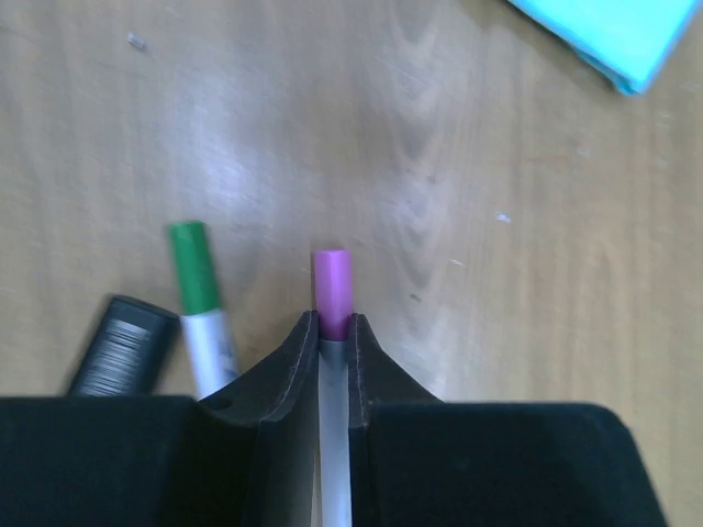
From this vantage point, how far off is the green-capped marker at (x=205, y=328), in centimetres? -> 13.8 centimetres
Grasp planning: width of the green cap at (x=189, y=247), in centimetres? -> 1.2 centimetres
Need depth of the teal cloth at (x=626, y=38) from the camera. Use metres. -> 0.154 metres
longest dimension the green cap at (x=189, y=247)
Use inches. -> 1.2 inches
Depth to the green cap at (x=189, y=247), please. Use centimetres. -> 13.8 centimetres
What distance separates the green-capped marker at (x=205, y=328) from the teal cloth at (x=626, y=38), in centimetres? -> 17.9 centimetres
